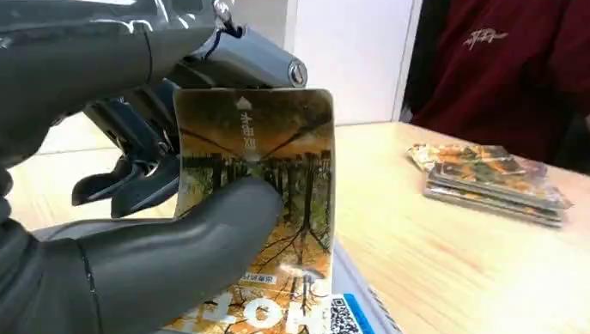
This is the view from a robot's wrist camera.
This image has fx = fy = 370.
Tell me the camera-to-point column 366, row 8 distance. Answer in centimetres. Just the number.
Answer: 42.7
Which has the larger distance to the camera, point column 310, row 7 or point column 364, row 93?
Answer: point column 364, row 93
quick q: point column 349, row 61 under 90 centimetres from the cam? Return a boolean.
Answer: True
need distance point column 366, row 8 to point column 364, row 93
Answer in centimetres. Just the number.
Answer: 9.6
